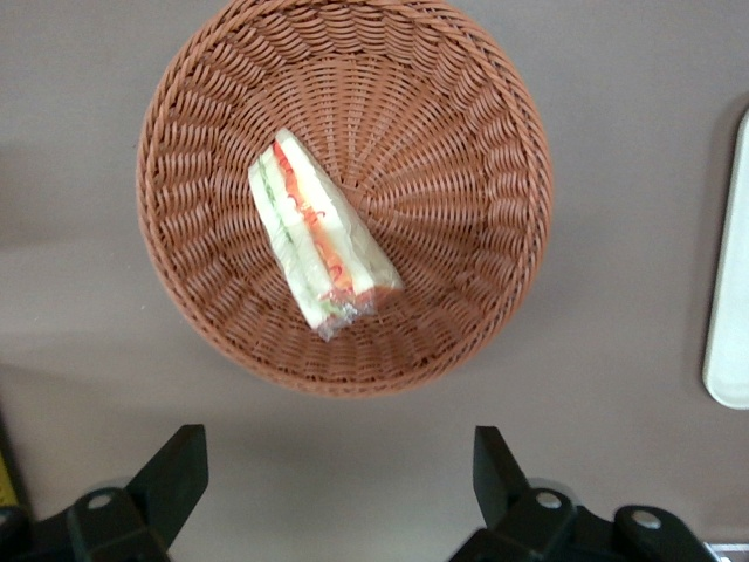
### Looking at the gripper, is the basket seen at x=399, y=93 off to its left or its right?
Right

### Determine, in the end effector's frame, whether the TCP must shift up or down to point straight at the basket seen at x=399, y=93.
Up

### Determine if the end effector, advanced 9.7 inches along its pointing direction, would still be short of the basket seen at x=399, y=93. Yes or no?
No

